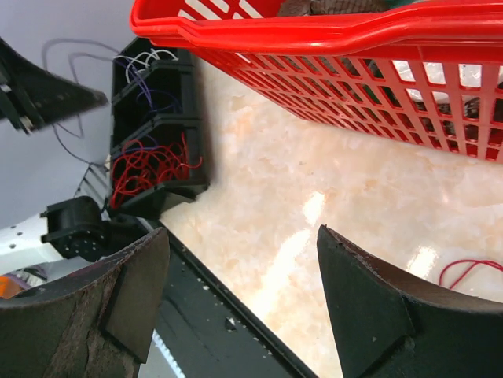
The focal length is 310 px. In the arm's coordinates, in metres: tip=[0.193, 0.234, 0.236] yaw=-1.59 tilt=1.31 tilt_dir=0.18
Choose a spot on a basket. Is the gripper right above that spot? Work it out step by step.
Basket: pixel (310, 63)
Going straight down, the gripper lands at: (373, 274)
Error right in the picture ≈ 0.026 m (measured parallel to the ground, though from here the point appears left of the landing spot)
Error up in the picture ≈ 0.124 m
Picture right, in the arm's axes = (cos(yaw), sin(yaw)) = (cos(-1.59), sin(-1.59)) = (-0.019, -1.000)
Picture up, in the arm's axes = (-sin(yaw), cos(yaw)) = (1.000, -0.019)
Move = error right × picture right + error up × picture up = 0.026 × (-0.019, -1.000) + 0.124 × (1.000, -0.019) = (0.124, -0.028) m
Target = tip + move = (0.193, 0.234) + (0.124, -0.028) = (0.317, 0.206) m
Length of the move = √(0.124² + (-0.028)²) = 0.127 m
Lined up (within 0.02 m)? 0.127 ≥ 0.02, so no
